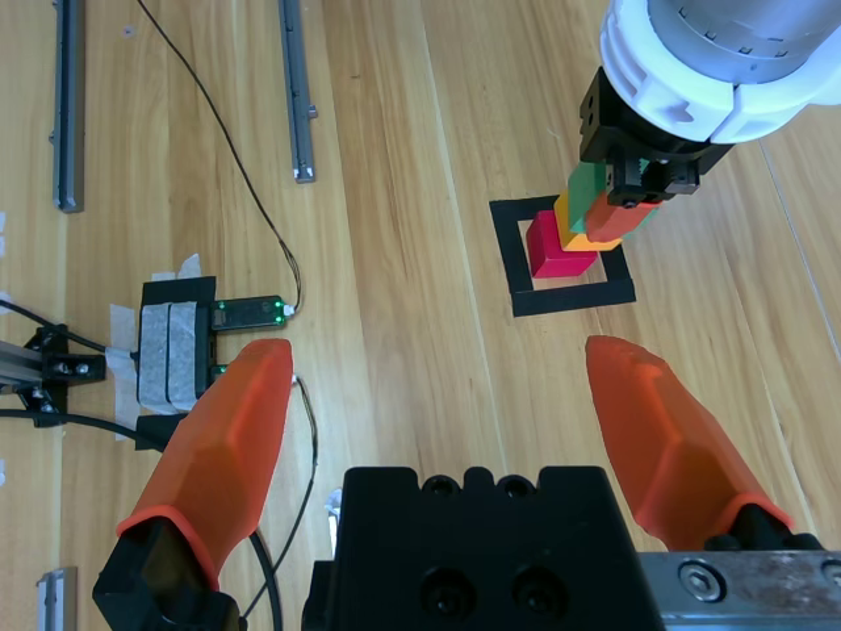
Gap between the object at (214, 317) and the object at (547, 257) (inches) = 7
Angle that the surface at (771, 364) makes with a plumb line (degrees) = 90
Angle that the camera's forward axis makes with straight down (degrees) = 16
